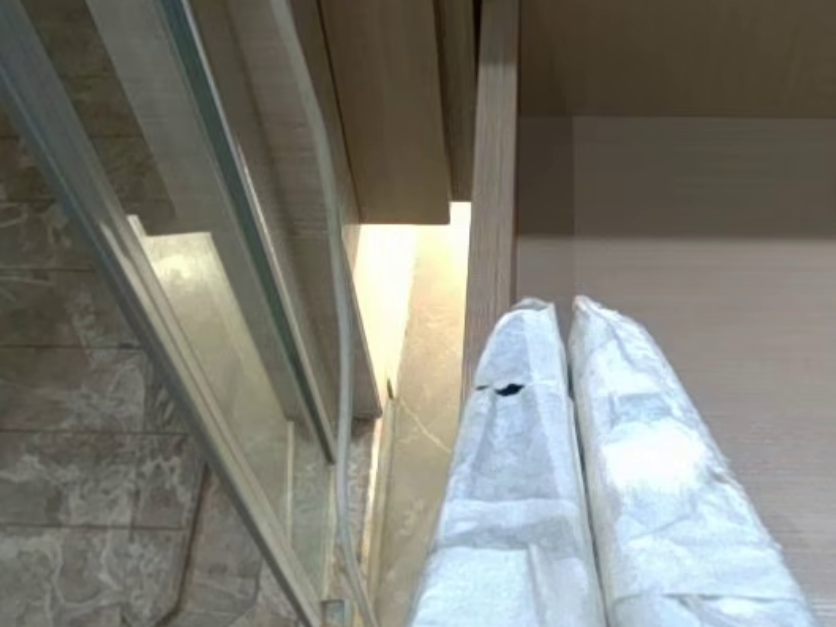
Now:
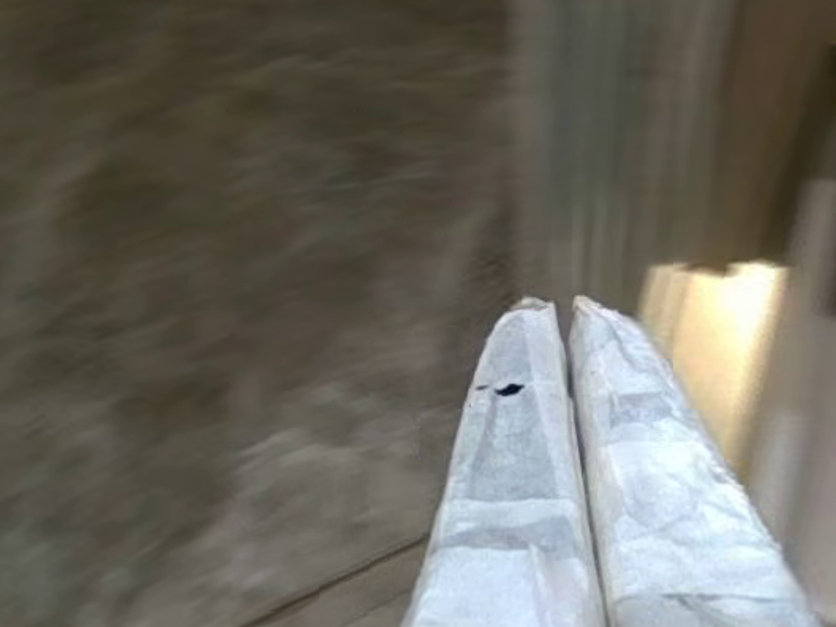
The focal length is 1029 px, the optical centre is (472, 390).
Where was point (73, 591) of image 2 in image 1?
out of view
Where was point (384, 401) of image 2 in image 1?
[93, 463]
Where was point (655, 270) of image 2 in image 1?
[346, 233]
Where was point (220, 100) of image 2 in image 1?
out of view
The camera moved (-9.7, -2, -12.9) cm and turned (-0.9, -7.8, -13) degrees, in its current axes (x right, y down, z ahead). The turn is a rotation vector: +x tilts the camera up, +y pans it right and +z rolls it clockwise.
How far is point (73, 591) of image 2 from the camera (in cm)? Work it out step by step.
In image 1: out of view, so can't triangulate
Depth: about 80.7 cm
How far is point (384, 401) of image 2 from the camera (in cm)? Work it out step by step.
In image 1: (93, 463)
Lens distortion: small
Corrected for the turn = (93, 463) rotated by (0.9, 7.8, 13) degrees = (240, 376)
Parallax in x = 240 - 384 = -144 px
Pixels from centre = 240 - 472 = -232 px
Depth = (focal length * move right - pixels from centre * move ahead) / parallax = (1029 * (-9.7) - (-232) * (-12.9)) / (-144) = (-9981.3 - 2992.8) / (-144) = -12974.1 / (-144) = 90.1 cm
